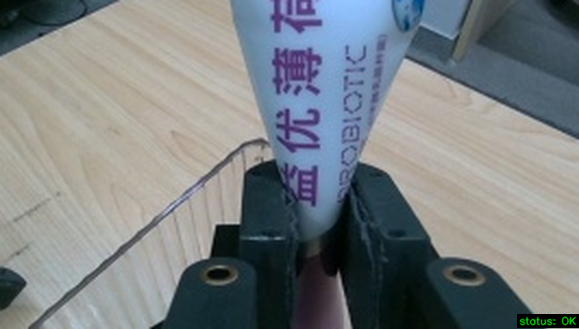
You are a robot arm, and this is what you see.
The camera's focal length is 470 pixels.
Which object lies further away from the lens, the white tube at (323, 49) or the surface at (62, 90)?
My answer is the surface at (62, 90).
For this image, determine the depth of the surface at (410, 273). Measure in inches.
3.0 in from the camera.
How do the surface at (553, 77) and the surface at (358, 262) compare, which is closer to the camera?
Should be the surface at (358, 262).
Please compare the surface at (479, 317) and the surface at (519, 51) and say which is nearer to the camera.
The surface at (479, 317) sits closer.
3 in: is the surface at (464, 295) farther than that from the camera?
no
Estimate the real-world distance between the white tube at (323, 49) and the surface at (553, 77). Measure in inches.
59.0 in
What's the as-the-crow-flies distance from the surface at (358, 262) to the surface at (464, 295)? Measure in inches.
Somewhere around 0.9 in.
